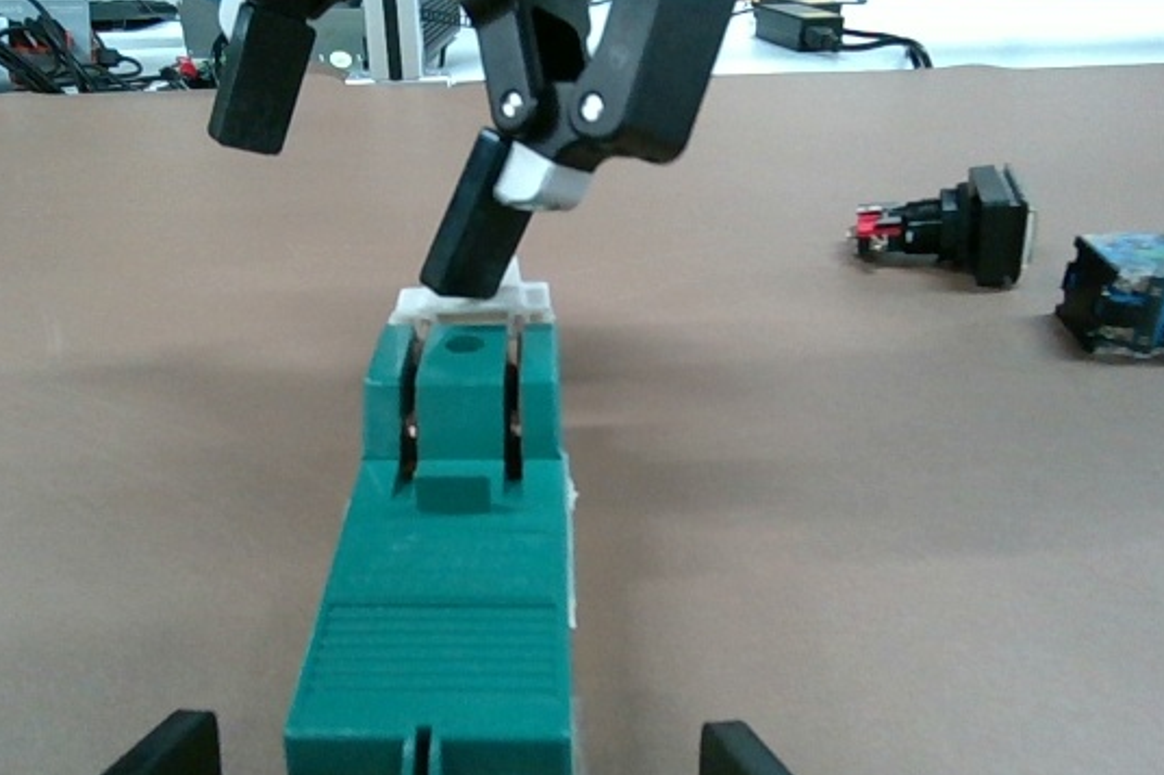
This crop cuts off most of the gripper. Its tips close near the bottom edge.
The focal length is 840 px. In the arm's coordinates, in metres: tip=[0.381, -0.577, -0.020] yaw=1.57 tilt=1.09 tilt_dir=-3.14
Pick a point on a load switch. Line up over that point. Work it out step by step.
Load switch: at (444, 624)
Going straight down, the gripper lands at: (462, 755)
Offset right in the picture ≈ 0.000 m
Offset up in the picture ≈ -0.006 m (measured parallel to the ground, though from here the point appears above the landing spot)
Picture right, in the arm's axes = (cos(yaw), sin(yaw)) = (cos(1.57), sin(1.57)) = (0.001, 1.000)
Picture up, in the arm's axes = (-sin(yaw), cos(yaw)) = (-1.000, 0.001)
Move = offset right * picture right + offset up * picture up = 0.000 * (0.001, 1.000) + (-0.006) * (-1.000, 0.001) = (0.006, 0.000) m
Goal = tip + move = (0.381, -0.577) + (0.006, 0.000) = (0.387, -0.577) m
Distance to move = sqrt(0.006^2 + 0.000^2) = 0.006 m
Lined up to begin with (within 0.02 m)? 0.006 < 0.02, so yes
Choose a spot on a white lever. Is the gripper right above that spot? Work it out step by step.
White lever: at (472, 302)
Going straight down, the gripper lands at: (462, 755)
Offset right in the picture ≈ 0.002 m
Offset up in the picture ≈ 0.084 m
Picture right, in the arm's axes = (cos(yaw), sin(yaw)) = (cos(1.57), sin(1.57)) = (0.001, 1.000)
Picture up, in the arm's axes = (-sin(yaw), cos(yaw)) = (-1.000, 0.001)
Move = offset right * picture right + offset up * picture up = 0.002 * (0.001, 1.000) + 0.084 * (-1.000, 0.001) = (-0.084, 0.002) m
Goal = tip + move = (0.381, -0.577) + (-0.084, 0.002) = (0.297, -0.575) m
Distance to move = sqrt((-0.084)^2 + 0.002^2) = 0.084 m
Lined up (within 0.02 m)? 0.084 >= 0.02, so no
